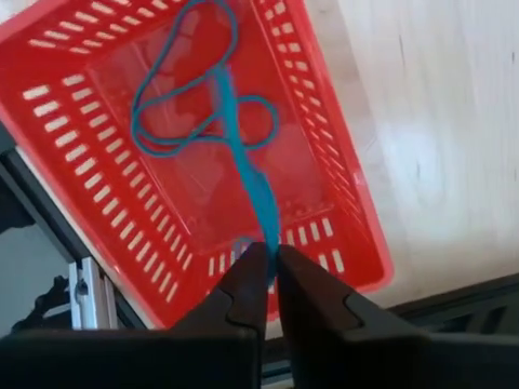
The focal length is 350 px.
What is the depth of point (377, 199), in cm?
19.2
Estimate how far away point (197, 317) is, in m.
0.061
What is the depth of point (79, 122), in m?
0.158
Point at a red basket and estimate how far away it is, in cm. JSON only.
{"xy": [89, 151], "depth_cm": 15.8}
